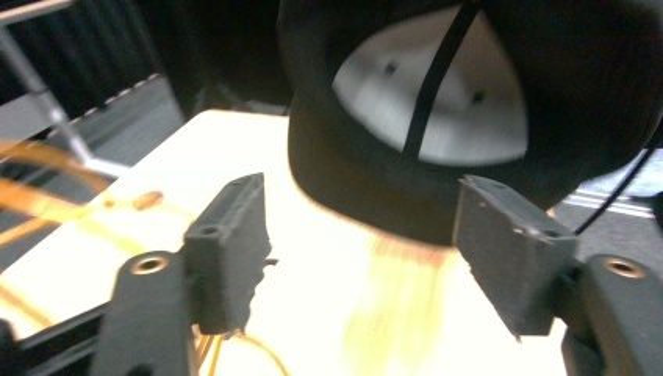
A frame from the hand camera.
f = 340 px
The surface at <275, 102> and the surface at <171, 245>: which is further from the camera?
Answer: the surface at <275, 102>
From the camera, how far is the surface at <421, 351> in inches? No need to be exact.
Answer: 11 in
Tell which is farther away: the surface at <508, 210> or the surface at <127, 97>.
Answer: the surface at <127, 97>
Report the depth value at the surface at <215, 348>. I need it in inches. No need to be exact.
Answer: 12 in
